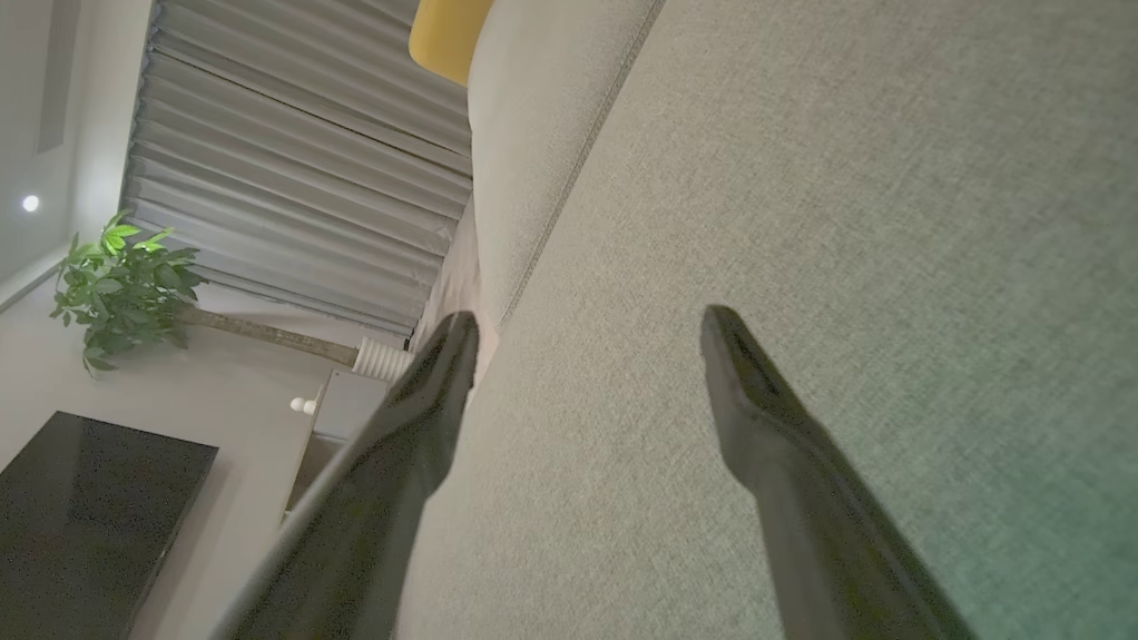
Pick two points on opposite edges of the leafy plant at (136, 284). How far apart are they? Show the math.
Actual span ≈ 75.3 cm
Endpoints: (53, 310), (191, 267)
Span in the image = √((191 - 53)² + (310 - 267)²) = 145 px
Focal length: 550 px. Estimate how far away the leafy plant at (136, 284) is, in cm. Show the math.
Depth = focal length × actual span / span in the image = 550 × 75.3 / 145 = 285.6 cm
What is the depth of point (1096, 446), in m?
0.101
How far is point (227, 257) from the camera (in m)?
3.790
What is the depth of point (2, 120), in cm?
263.4
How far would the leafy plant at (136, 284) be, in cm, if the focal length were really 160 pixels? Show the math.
Depth = focal length × actual span / span in the image = 160 × 75.3 / 145 = 83.1 cm
